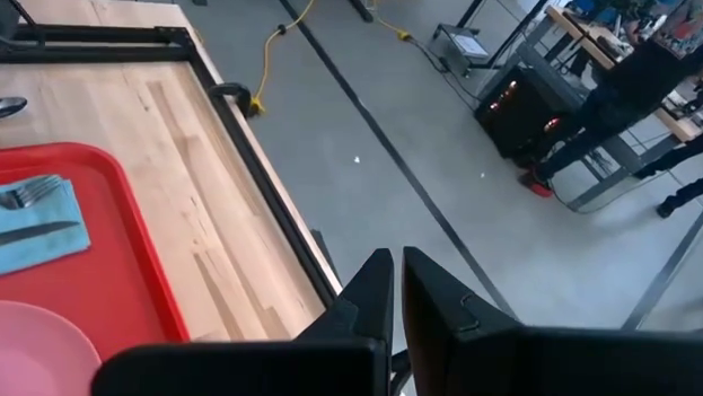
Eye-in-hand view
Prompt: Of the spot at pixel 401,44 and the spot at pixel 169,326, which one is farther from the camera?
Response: the spot at pixel 401,44

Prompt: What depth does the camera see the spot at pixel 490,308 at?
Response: about 0.07 meters

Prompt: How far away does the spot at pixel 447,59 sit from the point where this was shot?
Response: about 3.45 meters

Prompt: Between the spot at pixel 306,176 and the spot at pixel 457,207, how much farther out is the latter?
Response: about 0.35 meters

